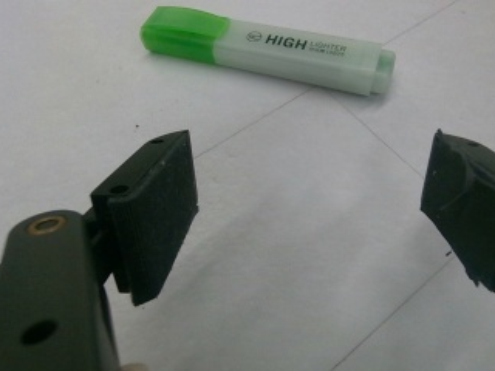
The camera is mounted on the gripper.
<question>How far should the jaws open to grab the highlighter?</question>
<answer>approximately 2.2 cm</answer>
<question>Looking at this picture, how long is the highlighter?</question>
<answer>approximately 11.9 cm</answer>
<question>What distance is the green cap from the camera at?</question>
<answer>approximately 15.7 cm</answer>
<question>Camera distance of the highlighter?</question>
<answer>approximately 14.4 cm</answer>
